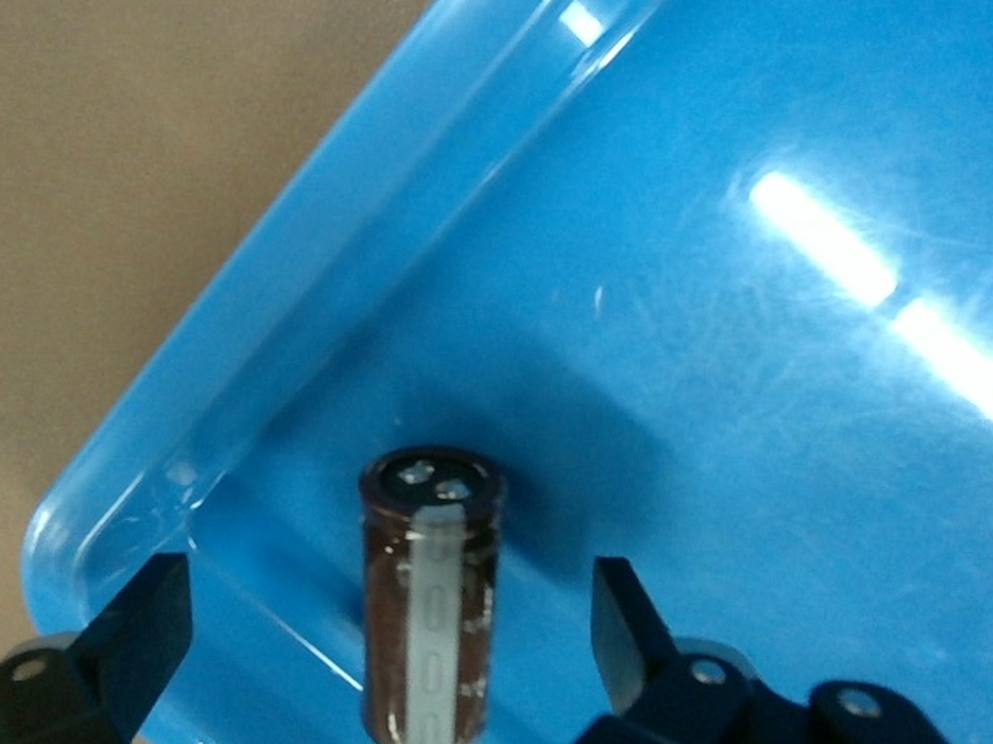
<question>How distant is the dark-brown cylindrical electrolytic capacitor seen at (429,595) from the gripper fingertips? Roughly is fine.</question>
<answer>Estimated at 0.03 meters.</answer>
